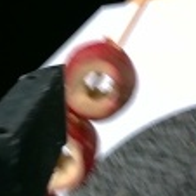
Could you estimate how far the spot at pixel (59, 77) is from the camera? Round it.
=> ~10 centimetres
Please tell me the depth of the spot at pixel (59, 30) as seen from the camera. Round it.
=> ~154 centimetres
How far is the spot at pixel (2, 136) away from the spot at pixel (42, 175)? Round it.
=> ~2 centimetres
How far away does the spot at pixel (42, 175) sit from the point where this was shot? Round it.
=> ~9 centimetres
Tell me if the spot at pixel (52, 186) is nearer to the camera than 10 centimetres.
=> No
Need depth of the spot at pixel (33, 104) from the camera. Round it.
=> ~8 centimetres
